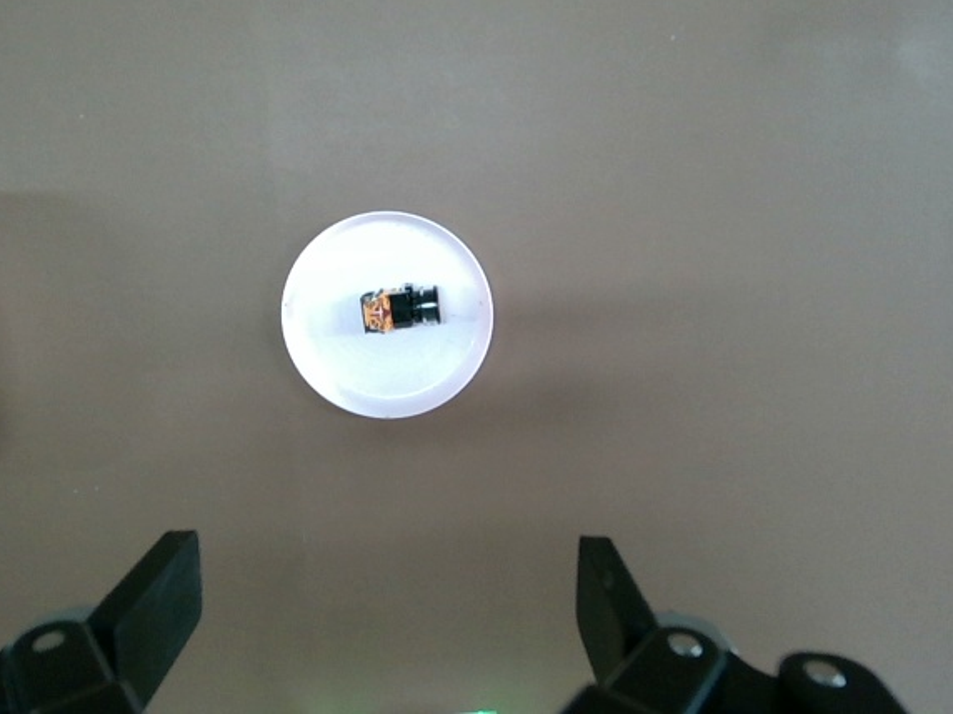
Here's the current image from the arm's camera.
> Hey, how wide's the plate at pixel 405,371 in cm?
~18.5 centimeters
